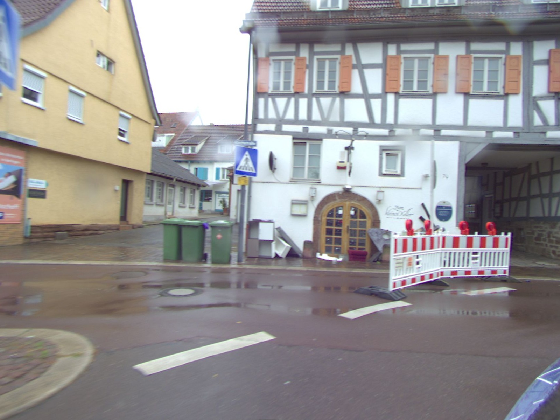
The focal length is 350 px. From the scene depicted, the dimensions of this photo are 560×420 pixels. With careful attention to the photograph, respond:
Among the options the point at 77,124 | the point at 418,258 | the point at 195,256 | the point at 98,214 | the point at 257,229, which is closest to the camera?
the point at 418,258

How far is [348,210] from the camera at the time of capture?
36.2ft

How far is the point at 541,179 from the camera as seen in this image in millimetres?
12936

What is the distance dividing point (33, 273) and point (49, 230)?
6.69 meters

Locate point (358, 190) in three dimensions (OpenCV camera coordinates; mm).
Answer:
(2469, -601, 11017)

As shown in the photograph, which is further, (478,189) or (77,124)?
(478,189)

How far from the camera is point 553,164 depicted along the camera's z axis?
487 inches

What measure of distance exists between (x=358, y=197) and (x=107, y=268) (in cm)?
735

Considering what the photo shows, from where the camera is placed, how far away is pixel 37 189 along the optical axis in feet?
40.1

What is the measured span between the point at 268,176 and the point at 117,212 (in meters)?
9.13

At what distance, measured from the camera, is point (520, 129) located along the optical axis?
34.8 ft

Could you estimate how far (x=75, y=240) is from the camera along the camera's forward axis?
42.3 feet

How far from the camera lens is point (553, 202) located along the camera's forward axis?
1229 cm

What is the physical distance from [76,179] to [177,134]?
32.1m

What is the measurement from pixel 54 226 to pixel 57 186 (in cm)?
148

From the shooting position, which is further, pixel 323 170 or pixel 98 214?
pixel 98 214

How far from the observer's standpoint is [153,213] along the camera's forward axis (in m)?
22.4

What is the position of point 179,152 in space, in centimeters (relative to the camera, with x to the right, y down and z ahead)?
(-1194, -658, 4095)

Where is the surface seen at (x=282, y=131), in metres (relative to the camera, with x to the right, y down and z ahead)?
(0.08, -2.47, 11.36)

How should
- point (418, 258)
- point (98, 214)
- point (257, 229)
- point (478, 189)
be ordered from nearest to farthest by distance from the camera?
1. point (418, 258)
2. point (257, 229)
3. point (98, 214)
4. point (478, 189)

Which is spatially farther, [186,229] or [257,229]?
[257,229]

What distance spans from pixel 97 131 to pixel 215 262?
956cm

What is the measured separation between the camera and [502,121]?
10605 millimetres
